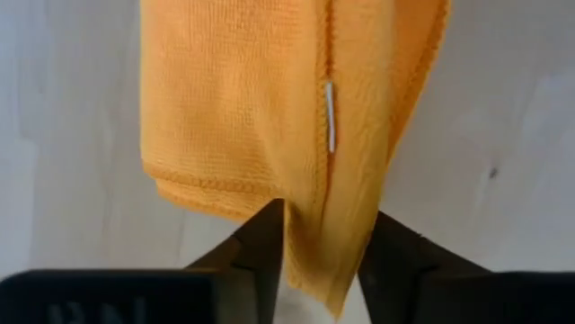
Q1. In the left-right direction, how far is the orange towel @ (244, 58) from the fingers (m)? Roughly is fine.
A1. 0.03 meters left

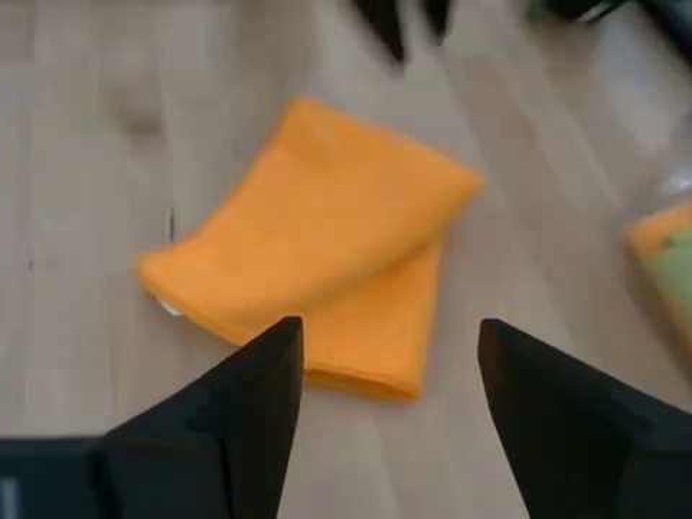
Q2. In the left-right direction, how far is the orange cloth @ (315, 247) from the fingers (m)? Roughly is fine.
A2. 0.04 meters left

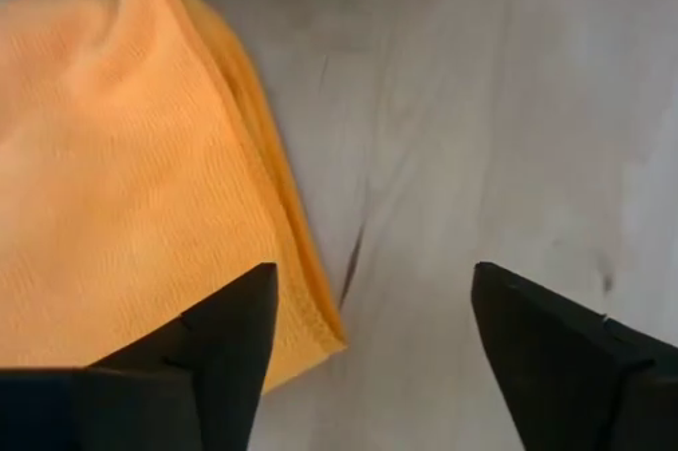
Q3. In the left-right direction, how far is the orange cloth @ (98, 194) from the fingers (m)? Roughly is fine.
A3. 0.10 meters left

